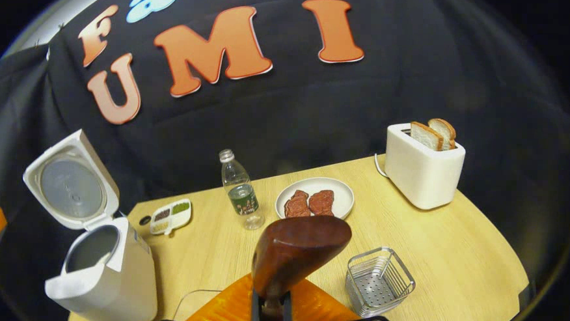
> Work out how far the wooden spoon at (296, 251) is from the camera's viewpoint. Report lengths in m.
0.065 metres.
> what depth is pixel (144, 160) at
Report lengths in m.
0.785 metres.
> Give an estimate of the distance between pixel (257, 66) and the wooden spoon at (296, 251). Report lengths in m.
0.698 metres.
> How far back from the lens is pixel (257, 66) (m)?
0.634 metres.
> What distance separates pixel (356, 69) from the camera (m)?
0.659 metres.
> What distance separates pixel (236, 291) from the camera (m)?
0.097 metres.
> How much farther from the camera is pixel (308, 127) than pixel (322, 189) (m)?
0.170 metres.
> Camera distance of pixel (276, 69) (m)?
0.647 metres.
